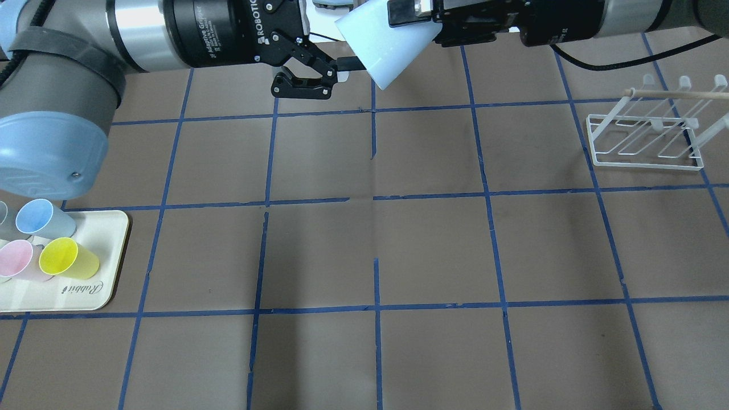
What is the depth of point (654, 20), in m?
0.336
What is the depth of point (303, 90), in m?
0.393
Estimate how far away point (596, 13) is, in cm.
33.5
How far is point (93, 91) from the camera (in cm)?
32.6
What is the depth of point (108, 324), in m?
0.800
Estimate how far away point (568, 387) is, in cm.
71.2
